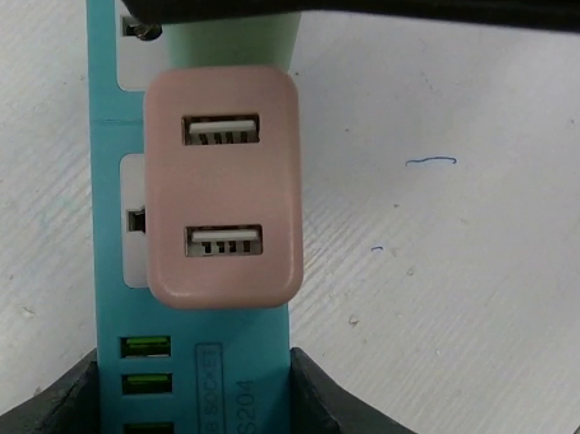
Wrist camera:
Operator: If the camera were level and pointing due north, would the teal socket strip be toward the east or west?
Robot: west
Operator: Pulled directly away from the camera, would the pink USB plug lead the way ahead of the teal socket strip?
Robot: no
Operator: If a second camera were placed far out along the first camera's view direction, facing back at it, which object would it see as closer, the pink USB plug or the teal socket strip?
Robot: the teal socket strip
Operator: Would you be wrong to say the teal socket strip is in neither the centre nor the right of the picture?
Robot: no
